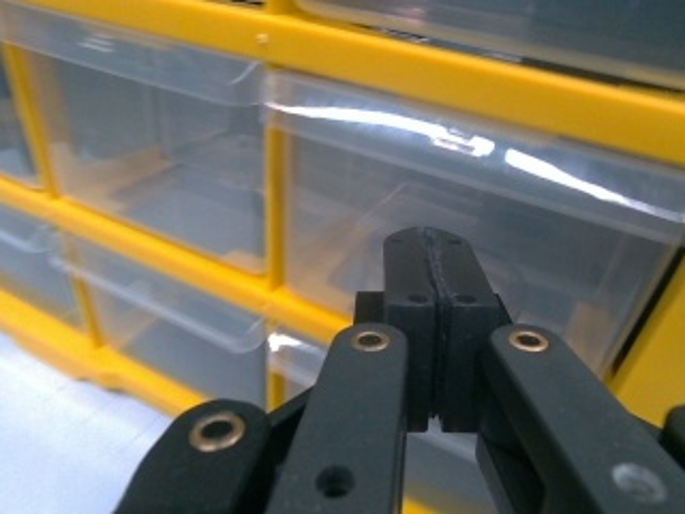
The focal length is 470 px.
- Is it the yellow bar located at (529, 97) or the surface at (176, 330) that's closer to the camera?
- the yellow bar located at (529, 97)
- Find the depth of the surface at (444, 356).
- 82 mm
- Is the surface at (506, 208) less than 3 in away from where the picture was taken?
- no
